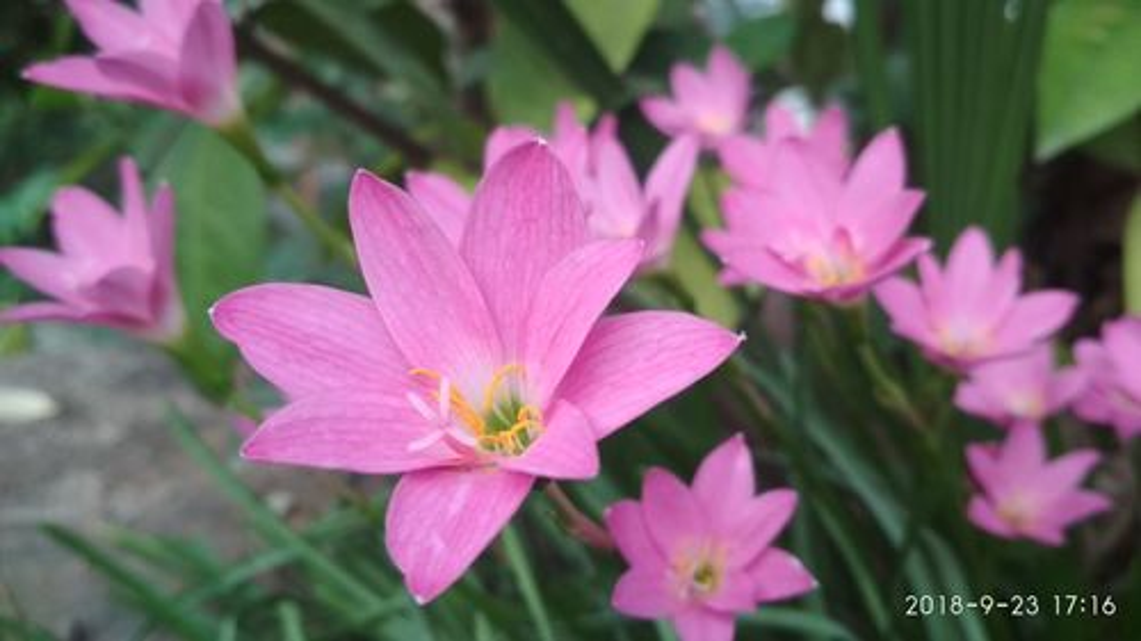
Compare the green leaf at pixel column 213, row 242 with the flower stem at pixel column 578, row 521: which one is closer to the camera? The flower stem.
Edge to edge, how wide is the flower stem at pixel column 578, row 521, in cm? 0.4 cm.
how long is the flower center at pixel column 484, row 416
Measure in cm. 1.9 cm.
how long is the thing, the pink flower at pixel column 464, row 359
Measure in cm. 6.8 cm.
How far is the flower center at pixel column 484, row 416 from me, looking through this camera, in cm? 23.7 cm.
